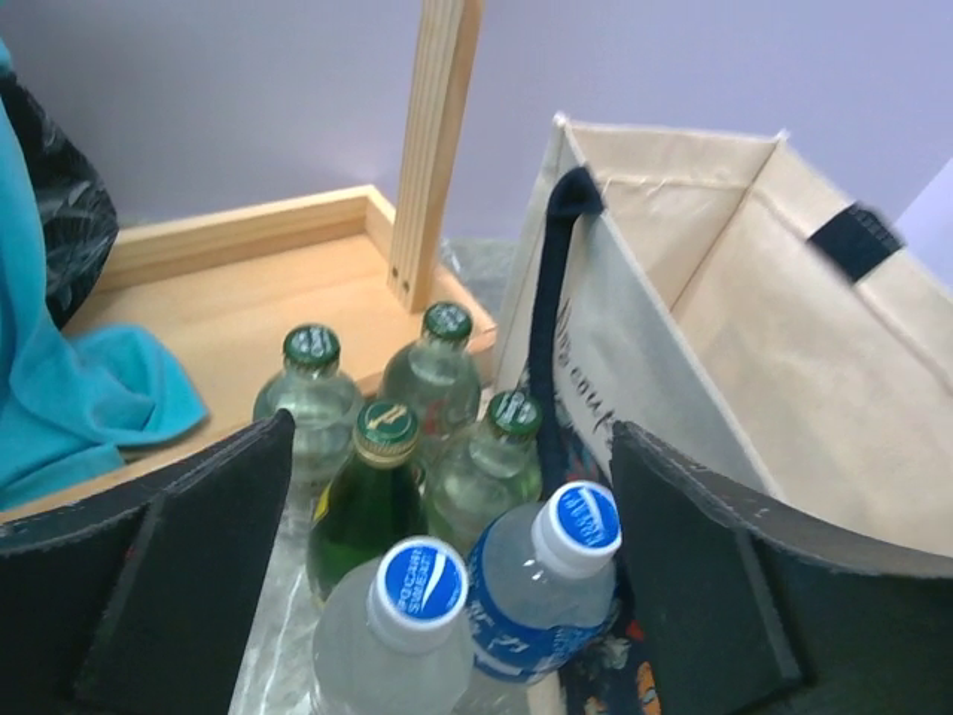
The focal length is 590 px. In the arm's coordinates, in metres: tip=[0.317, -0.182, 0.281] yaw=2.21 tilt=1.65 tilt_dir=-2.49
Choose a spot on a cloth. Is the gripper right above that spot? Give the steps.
Cloth: pixel (97, 393)
Spot straight below the gripper: (415, 535)
Offset right in the picture ≈ -0.195 m
Offset up in the picture ≈ 0.153 m
Picture right, in the arm's axes = (cos(yaw), sin(yaw)) = (cos(2.21), sin(2.21)) = (-0.597, 0.803)
Picture up, in the arm's axes = (-sin(yaw), cos(yaw)) = (-0.803, -0.597)
Move = offset right × picture right + offset up × picture up = -0.195 × (-0.597, 0.803) + 0.153 × (-0.803, -0.597) = (-0.006, -0.248) m
Target = tip + move = (0.317, -0.182) + (-0.006, -0.248) = (0.311, -0.430) m
Distance to move = √((-0.006)² + (-0.248)²) = 0.248 m
Lined up (within 0.02 m)? 0.248 ≥ 0.02, so no
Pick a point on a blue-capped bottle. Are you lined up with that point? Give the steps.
Blue-capped bottle: pixel (541, 565)
Spot straight below the gripper: (415, 535)
Offset right in the picture ≈ 0.053 m
Offset up in the picture ≈ 0.008 m (as if seen from straight overhead; perspective puts the point's pixel below the landing spot)
Picture right, in the arm's axes = (cos(yaw), sin(yaw)) = (cos(2.21), sin(2.21)) = (-0.597, 0.803)
Picture up, in the arm's axes = (-sin(yaw), cos(yaw)) = (-0.803, -0.597)
Move = offset right × picture right + offset up × picture up = 0.053 × (-0.597, 0.803) + 0.008 × (-0.803, -0.597) = (-0.038, 0.038) m
Target = tip + move = (0.317, -0.182) + (-0.038, 0.038) = (0.279, -0.144) m
Distance to move = √((-0.038)² + 0.038²) = 0.054 m
Lined up (within 0.02 m)? 0.054 ≥ 0.02, so no
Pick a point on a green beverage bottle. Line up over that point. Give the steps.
Green beverage bottle: pixel (484, 475)
Spot straight below the gripper: (415, 535)
Offset right in the picture ≈ 0.044 m
Offset up in the picture ≈ 0.079 m
Picture right, in the arm's axes = (cos(yaw), sin(yaw)) = (cos(2.21), sin(2.21)) = (-0.597, 0.803)
Picture up, in the arm's axes = (-sin(yaw), cos(yaw)) = (-0.803, -0.597)
Move = offset right × picture right + offset up × picture up = 0.044 × (-0.597, 0.803) + 0.079 × (-0.803, -0.597) = (-0.090, -0.012) m
Target = tip + move = (0.317, -0.182) + (-0.090, -0.012) = (0.227, -0.194) m
Distance to move = √((-0.090)² + (-0.012)²) = 0.091 m
Lined up before the move (within 0.02 m)? 0.091 ≥ 0.02, so no
